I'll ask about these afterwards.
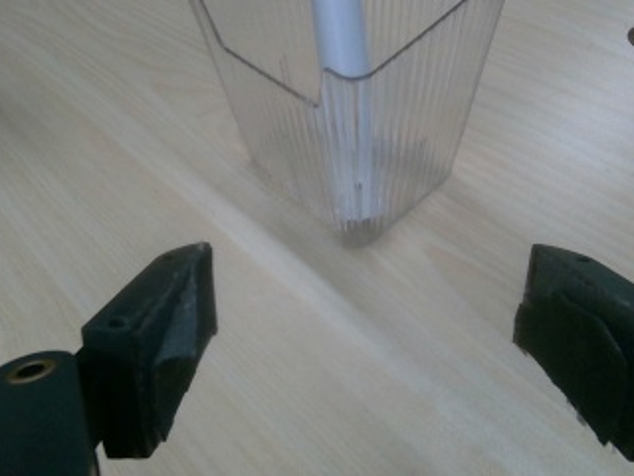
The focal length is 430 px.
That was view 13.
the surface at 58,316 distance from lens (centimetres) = 22
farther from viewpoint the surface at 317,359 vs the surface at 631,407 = surface at 317,359
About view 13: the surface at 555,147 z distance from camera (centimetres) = 25
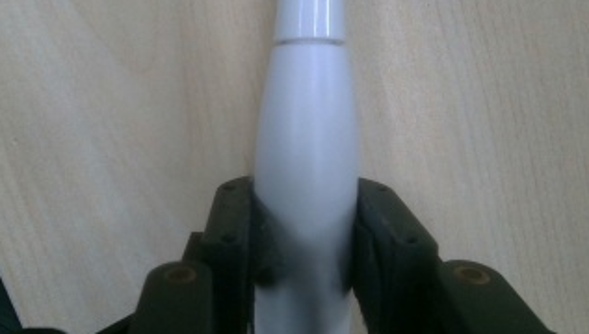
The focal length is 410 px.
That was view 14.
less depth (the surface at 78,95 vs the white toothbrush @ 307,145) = white toothbrush @ 307,145
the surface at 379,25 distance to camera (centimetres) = 11
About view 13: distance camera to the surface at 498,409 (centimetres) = 18
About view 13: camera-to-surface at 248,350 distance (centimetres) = 20
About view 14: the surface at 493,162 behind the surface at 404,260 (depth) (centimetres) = 5
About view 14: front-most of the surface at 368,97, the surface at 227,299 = surface at 227,299
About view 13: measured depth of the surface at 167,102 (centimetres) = 31
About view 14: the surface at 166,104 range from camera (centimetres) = 11
